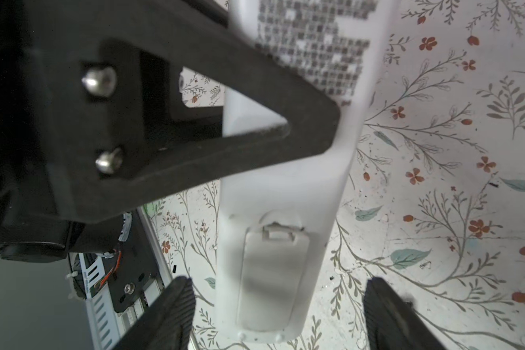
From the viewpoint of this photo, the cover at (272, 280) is 0.11 meters away.
